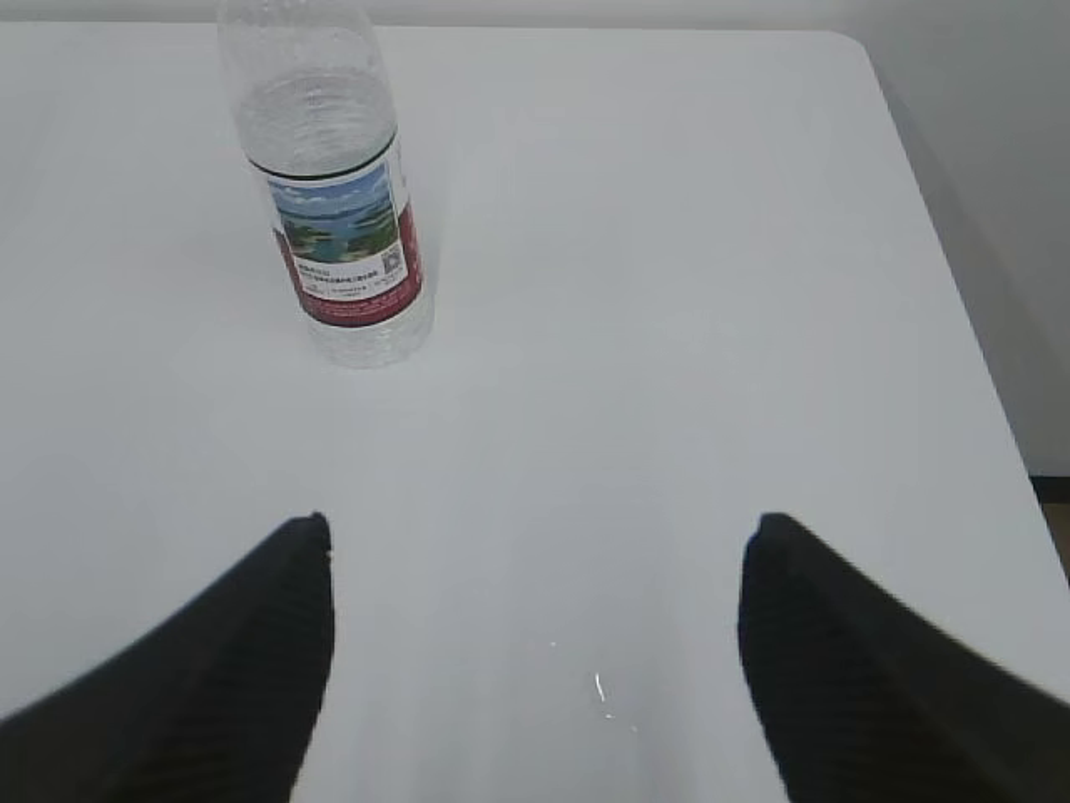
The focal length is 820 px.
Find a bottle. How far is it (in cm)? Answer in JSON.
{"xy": [303, 62], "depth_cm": 30.5}
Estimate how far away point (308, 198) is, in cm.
32.9
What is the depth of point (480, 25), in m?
0.63
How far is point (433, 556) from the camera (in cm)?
35.8
